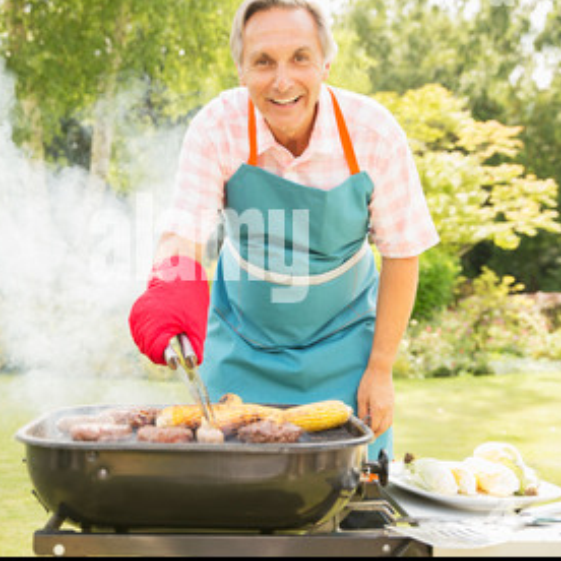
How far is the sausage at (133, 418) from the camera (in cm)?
180.2
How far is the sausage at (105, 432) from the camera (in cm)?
158.2
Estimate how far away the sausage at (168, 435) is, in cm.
156.7
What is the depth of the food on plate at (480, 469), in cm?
185.6
